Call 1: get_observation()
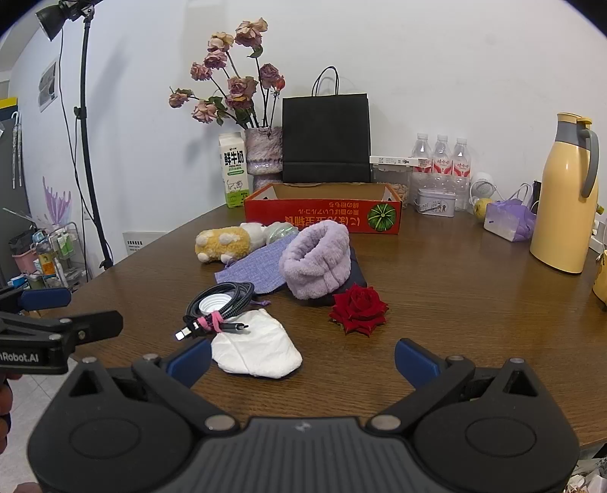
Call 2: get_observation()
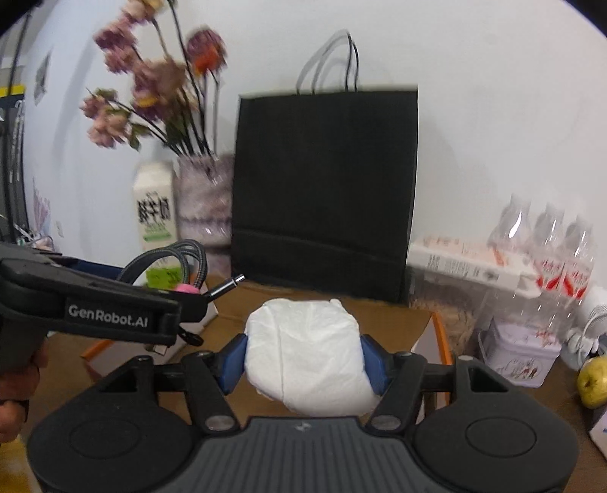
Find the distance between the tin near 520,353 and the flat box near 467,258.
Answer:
14.5 centimeters
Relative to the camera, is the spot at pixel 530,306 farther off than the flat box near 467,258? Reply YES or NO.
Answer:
YES
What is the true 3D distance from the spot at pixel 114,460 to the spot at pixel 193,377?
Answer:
4.0 centimeters
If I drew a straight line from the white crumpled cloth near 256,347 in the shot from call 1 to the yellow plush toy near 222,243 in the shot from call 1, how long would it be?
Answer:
22.1 centimeters
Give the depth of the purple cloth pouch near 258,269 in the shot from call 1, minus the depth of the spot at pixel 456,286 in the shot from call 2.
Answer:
10.2 centimeters
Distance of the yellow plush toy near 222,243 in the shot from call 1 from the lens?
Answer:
42.5 centimeters
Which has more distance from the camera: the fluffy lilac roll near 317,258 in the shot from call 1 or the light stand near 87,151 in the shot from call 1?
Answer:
The light stand
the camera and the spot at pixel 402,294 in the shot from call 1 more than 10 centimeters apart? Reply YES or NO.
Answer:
YES
